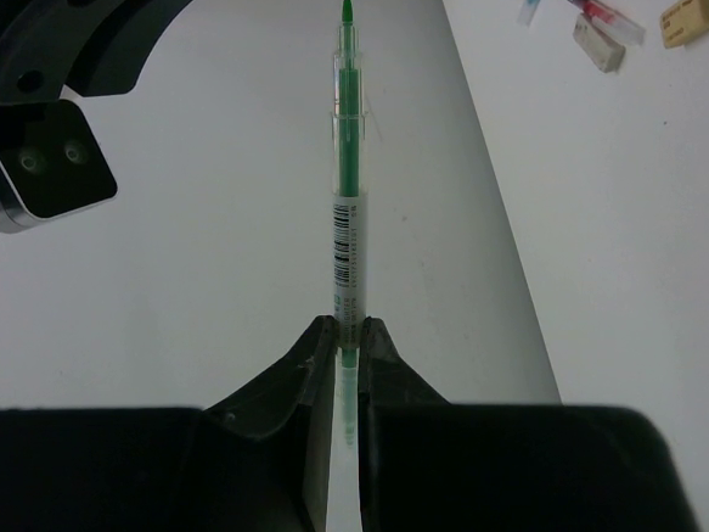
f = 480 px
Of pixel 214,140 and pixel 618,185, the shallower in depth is pixel 618,185.
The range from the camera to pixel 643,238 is 373 mm.
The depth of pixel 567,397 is 595 mm.
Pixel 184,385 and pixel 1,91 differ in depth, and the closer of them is pixel 1,91.
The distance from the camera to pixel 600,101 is 392 mm.
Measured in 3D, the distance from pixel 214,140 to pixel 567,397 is 657 mm.
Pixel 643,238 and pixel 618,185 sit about 50 mm from each other.
